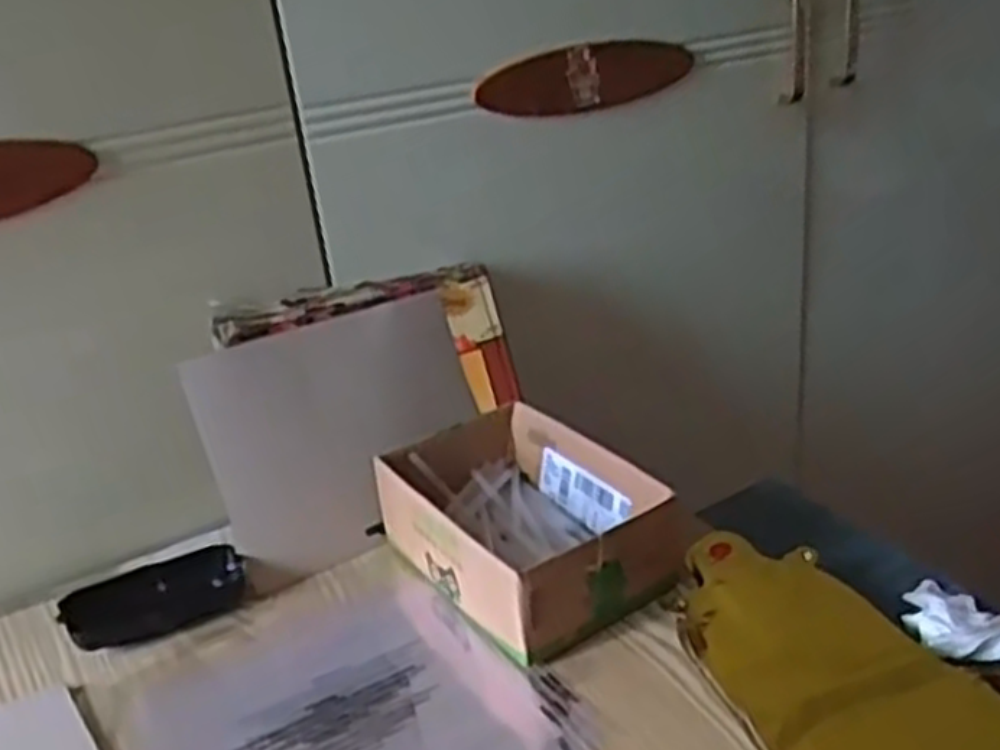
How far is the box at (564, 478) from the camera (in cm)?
70.0
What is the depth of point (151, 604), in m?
0.67
